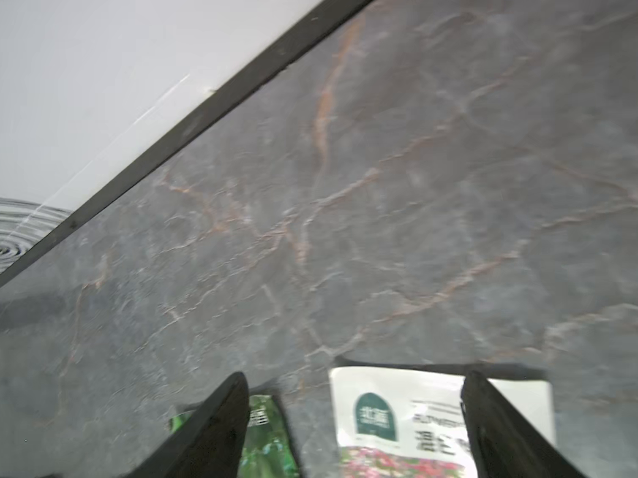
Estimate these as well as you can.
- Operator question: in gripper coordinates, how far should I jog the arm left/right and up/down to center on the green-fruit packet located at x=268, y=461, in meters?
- 0.061 meters left; 0.133 meters down
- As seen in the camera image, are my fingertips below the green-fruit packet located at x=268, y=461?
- no
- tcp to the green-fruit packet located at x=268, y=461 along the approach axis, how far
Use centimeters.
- roughly 4.2 centimeters
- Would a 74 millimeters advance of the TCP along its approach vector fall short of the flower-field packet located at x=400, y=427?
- no
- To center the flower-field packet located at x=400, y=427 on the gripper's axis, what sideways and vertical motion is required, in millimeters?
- 23 millimeters right; 76 millimeters down
